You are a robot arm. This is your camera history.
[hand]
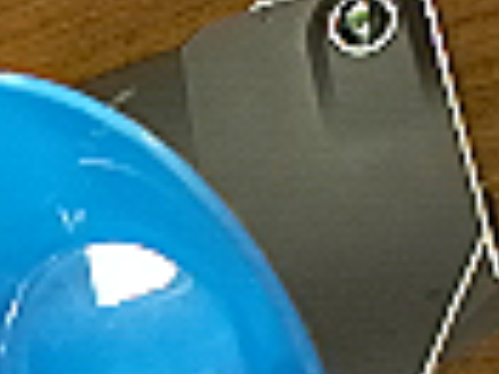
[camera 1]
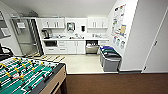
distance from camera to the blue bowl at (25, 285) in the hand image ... 0.186 m.
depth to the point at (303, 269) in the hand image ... 0.442 m.
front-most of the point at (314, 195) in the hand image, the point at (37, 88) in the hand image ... The point at (37, 88) in the hand image.
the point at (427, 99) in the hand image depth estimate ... 0.431 m.
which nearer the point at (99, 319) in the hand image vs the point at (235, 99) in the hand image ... The point at (99, 319) in the hand image.
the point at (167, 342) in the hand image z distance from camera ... 0.166 m.
